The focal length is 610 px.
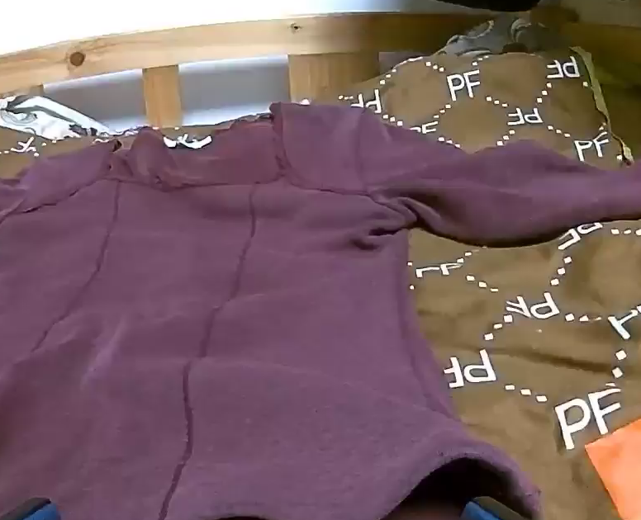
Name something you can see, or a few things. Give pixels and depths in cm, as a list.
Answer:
- collar (185,142): 61.2 cm

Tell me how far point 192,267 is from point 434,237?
184mm

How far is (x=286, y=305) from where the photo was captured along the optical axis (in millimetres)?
381

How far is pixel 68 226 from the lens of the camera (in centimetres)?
52.0

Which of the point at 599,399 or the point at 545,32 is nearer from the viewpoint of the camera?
the point at 599,399

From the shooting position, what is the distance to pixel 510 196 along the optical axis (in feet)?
1.428

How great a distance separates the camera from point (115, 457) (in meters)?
0.251

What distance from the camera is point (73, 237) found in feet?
1.661

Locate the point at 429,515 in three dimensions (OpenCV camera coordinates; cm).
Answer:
(3.9, 8.7, 19.9)

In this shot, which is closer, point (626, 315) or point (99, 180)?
point (626, 315)

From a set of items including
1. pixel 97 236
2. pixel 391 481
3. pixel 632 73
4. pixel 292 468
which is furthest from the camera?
pixel 632 73

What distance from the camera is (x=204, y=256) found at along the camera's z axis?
0.476m

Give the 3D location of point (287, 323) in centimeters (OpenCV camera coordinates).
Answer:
(-2.0, 3.7, 36.3)

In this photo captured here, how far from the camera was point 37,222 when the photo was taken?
0.523 m

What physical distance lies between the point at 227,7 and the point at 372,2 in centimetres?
20.3

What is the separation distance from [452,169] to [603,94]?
0.197 m

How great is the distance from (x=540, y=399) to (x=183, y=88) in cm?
67.4

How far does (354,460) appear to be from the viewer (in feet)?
0.722
